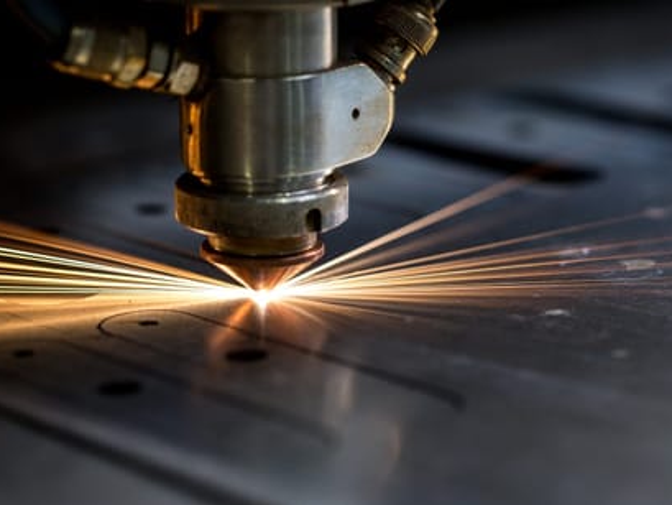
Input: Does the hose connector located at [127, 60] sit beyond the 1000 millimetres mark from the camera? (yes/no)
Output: No
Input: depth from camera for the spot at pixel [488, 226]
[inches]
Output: 23.2 inches
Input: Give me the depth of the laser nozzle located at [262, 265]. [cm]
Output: 49.5 centimetres
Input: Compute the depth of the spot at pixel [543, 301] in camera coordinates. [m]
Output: 0.516 metres
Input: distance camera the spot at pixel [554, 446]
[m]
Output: 0.433 metres
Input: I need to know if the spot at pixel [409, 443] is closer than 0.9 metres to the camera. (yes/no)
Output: Yes
